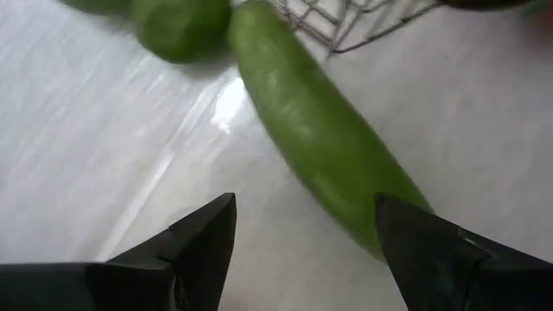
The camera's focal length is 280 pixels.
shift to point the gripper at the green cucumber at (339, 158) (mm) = right by 17, then up by 11
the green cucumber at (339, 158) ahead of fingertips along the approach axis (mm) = 25
